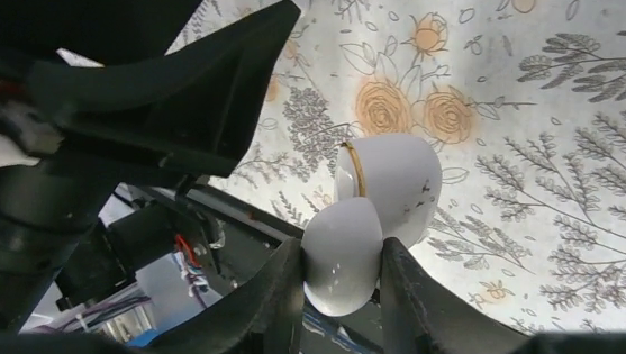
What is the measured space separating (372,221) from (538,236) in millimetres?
126

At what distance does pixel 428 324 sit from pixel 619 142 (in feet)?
0.454

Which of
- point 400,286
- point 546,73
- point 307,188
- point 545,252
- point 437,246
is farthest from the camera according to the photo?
point 307,188

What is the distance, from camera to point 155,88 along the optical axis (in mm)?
174

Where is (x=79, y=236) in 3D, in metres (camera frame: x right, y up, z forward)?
(-0.101, -0.026, 0.216)

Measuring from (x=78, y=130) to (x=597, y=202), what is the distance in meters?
0.194

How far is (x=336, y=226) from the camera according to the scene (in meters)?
0.126

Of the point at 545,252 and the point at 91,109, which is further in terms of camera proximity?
the point at 545,252

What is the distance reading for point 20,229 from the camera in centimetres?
19.4

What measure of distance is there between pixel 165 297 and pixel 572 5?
0.761 meters

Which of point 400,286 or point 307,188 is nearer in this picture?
point 400,286

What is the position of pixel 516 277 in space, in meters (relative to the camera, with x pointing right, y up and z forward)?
(0.102, -0.050, 0.237)

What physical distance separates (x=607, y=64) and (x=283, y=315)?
0.482 feet

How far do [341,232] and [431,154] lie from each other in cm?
4.0

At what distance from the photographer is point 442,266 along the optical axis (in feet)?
0.902

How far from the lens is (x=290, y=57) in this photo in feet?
0.987

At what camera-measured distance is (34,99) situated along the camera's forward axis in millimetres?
155

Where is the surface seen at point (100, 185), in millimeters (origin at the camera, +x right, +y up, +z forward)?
(-87, -4, 205)

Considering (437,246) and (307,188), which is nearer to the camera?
(437,246)

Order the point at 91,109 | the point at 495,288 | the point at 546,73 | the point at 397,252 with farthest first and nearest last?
the point at 495,288 → the point at 546,73 → the point at 91,109 → the point at 397,252

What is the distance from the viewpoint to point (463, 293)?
270mm

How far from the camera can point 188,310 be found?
733 millimetres

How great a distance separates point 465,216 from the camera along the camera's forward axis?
9.67 inches
